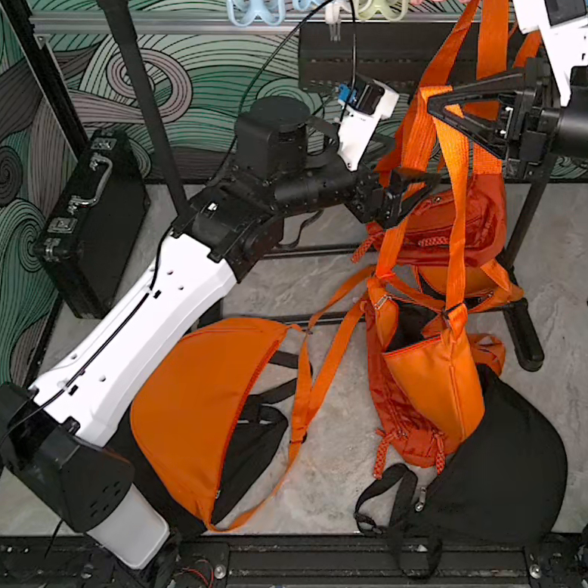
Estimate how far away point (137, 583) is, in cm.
67.7
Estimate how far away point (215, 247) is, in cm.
48.7
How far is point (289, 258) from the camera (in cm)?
109.9
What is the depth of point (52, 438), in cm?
40.6
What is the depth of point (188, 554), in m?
0.755
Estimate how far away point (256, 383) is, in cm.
93.2
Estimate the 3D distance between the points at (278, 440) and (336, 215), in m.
0.431
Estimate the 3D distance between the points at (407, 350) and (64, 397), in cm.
41.4
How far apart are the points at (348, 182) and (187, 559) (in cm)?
57.1
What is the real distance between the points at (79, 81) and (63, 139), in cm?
13.3
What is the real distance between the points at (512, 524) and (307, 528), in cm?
28.7
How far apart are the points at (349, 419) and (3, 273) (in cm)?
63.8
